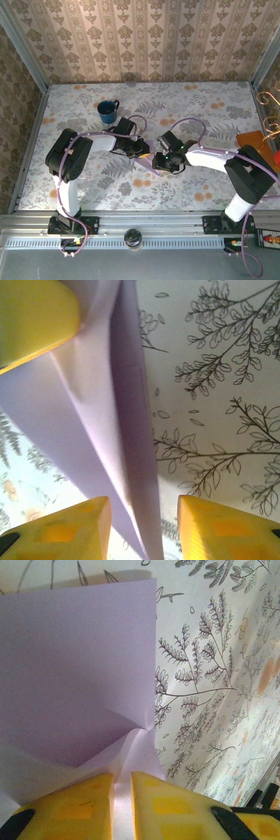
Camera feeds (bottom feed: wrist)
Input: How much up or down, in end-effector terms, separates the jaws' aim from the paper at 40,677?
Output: Up: 51 millimeters.
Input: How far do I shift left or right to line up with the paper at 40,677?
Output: Left: 22 millimeters.
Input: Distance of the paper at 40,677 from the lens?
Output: Roughly 59 millimeters.
